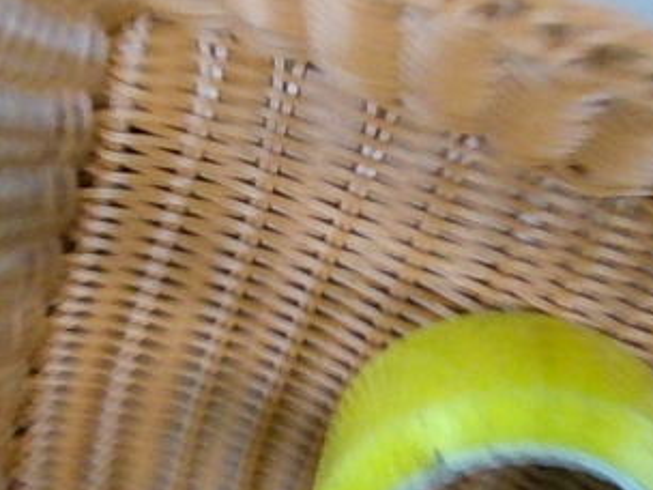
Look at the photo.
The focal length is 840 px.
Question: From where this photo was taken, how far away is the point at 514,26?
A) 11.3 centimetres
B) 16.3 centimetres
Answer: B

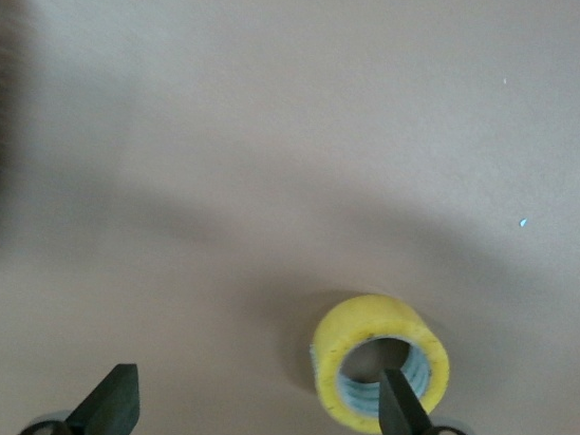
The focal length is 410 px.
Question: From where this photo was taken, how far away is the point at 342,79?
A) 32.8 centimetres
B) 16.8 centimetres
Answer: A

